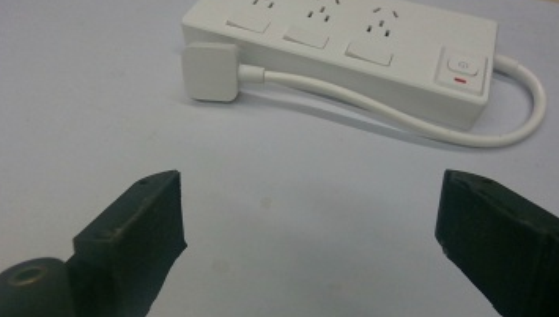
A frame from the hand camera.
> What's the range from the camera to the table at column 40, row 122?
0.228 m
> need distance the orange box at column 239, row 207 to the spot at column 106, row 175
Orange box not found
> the depth at the spot at column 115, row 0?
0.308 m
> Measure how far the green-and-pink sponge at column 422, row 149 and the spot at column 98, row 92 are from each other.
Can't see any green-and-pink sponge
> What's the depth of the white power strip at column 355, row 46 in this frame?
0.228 m
